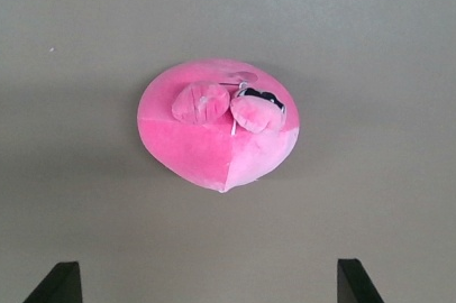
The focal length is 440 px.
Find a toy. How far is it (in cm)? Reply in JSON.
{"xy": [221, 124], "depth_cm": 42.7}
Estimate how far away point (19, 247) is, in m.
0.611
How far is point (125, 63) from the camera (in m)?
0.570
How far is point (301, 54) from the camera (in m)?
0.571
